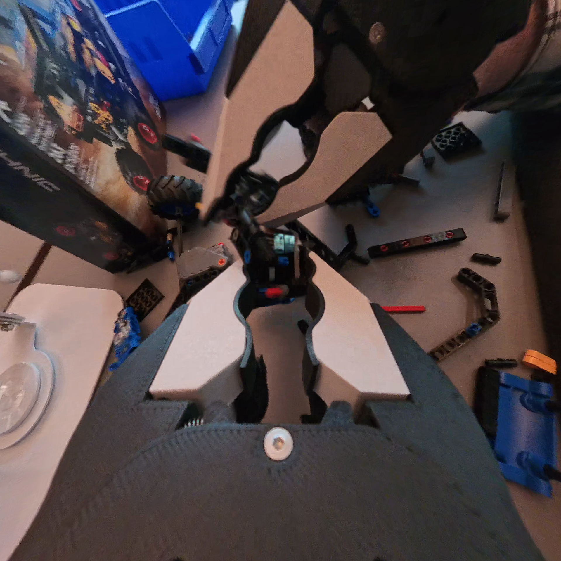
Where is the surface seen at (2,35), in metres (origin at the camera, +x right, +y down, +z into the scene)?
(-0.171, -0.150, 0.145)

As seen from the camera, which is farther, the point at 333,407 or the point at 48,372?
the point at 48,372

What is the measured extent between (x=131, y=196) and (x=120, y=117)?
92mm

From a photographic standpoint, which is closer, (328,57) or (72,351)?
(328,57)

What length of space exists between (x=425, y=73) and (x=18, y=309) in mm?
420

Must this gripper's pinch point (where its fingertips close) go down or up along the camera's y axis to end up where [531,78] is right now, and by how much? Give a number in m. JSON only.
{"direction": "up", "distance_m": 0.110}

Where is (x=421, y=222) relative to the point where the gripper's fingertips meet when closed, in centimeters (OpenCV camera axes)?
(11.9, -3.4, 4.8)

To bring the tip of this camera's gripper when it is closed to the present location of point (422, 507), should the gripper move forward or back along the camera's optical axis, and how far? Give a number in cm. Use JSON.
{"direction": "back", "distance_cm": 11.1}

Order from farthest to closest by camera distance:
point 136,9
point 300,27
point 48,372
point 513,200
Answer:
point 136,9
point 48,372
point 513,200
point 300,27

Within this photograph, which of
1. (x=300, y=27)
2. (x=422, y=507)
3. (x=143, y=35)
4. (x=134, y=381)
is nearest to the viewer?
(x=422, y=507)

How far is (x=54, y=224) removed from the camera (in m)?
0.190

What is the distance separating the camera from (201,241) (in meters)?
0.250

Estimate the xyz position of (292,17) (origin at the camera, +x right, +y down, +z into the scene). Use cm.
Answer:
(0.4, -10.2, 9.1)

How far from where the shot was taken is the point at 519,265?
6.67 inches

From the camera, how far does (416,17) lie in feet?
0.278

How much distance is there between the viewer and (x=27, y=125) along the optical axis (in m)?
0.144

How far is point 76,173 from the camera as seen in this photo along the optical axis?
0.169 m

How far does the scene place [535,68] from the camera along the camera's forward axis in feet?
0.461

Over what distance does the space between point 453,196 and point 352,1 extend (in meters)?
0.170

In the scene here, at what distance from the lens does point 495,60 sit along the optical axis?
0.130m

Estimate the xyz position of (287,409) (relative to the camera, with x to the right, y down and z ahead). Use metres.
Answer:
(0.005, 0.094, 0.172)

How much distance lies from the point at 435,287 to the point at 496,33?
139 millimetres

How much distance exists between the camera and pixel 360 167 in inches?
4.48

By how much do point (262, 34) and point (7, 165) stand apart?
0.564ft

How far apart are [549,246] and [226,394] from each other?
22.3 centimetres

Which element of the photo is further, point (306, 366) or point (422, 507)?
point (306, 366)

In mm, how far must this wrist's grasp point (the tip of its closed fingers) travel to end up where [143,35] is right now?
355
